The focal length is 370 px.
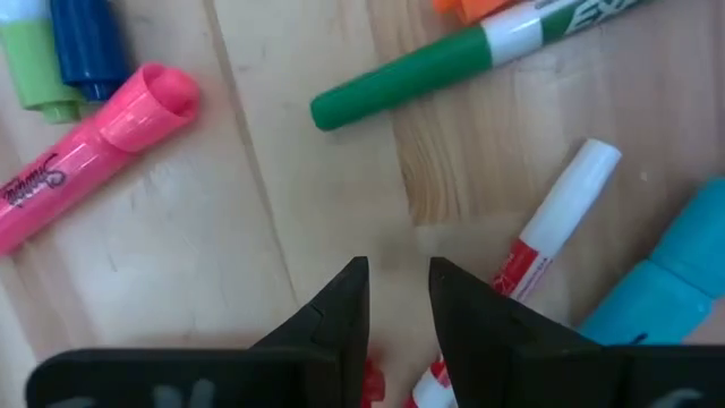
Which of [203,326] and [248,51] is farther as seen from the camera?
[203,326]

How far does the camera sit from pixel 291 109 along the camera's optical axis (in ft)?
0.36

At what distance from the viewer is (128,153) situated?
11.3 cm

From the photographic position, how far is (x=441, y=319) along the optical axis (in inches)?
3.63

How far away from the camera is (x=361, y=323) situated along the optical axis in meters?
0.08

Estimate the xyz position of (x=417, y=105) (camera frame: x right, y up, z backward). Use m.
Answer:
(0.015, 0.028, -0.101)

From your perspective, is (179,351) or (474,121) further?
(474,121)

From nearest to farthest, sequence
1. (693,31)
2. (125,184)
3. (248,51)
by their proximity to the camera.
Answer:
(693,31), (248,51), (125,184)

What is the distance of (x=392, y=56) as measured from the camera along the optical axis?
10.0 cm

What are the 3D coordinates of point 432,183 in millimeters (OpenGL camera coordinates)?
(19, 7, -105)

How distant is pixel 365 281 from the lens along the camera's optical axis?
0.289ft

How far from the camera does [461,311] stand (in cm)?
7.8

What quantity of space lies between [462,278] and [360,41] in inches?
2.70

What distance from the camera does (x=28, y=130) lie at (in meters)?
0.13

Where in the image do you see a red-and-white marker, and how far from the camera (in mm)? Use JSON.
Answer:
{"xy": [544, 227], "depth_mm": 99}

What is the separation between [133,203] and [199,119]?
0.140ft

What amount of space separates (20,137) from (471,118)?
16.1 cm

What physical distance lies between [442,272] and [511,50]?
0.182ft
